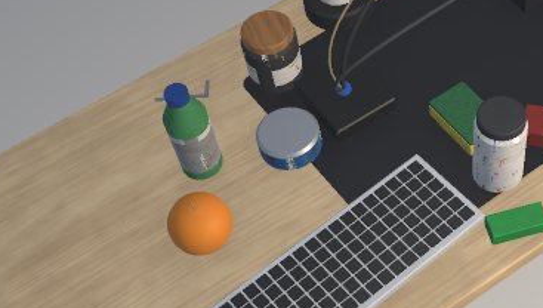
What is the Euclidean distance between the surface at (428, 181) and the jar @ (271, 52)?
Answer:
Approx. 27cm.
Report the point-to-point distance between the block @ (517, 222) and the surface at (415, 299).
Answer:
Approx. 16cm.
What's the camera's distance to the jar @ (271, 52)?
Answer:
Approx. 127cm.
Taking depth into account, what's the distance between the surface at (182, 111) and the surface at (262, 76)?
Answer:
Approx. 17cm.
If you measured straight from the surface at (278, 151) to the surface at (481, 99) with a ruler, what would you get?
Answer:
Approx. 28cm.
